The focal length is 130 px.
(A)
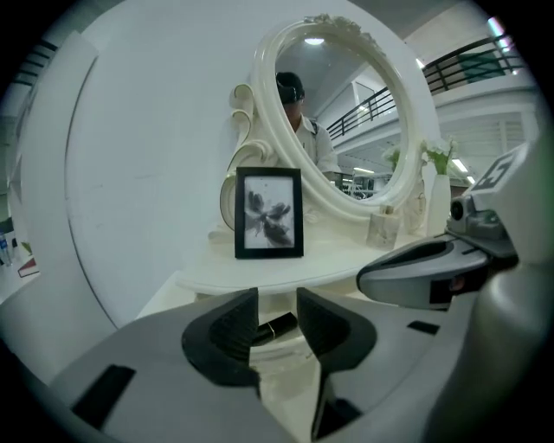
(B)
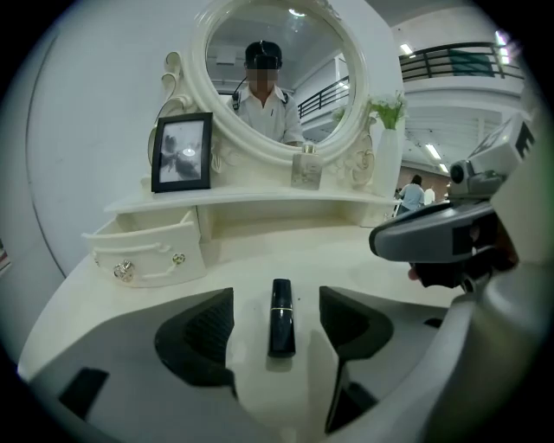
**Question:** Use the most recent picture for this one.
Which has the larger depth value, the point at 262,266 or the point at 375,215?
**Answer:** The point at 375,215.

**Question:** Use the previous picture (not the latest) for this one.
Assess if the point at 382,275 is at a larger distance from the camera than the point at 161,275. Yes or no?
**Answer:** No.

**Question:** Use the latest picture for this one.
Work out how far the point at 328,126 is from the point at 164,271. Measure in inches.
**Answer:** Around 193.5 inches.

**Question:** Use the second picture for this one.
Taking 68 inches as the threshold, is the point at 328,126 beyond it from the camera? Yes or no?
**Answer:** Yes.

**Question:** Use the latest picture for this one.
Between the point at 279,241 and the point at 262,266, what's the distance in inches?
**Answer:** Around 3.0 inches.

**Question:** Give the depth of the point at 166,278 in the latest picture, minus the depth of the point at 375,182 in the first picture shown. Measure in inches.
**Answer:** -142.0 inches.

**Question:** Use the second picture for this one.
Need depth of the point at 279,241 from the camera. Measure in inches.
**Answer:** Around 9.9 inches.

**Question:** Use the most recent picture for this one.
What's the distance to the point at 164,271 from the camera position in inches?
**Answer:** Around 4.7 inches.

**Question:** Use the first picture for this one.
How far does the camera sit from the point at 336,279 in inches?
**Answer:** Around 6.8 inches.

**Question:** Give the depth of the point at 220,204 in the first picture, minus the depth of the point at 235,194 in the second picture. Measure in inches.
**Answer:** 1.9 inches.

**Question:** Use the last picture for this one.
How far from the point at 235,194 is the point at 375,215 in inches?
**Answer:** Around 15.1 inches.

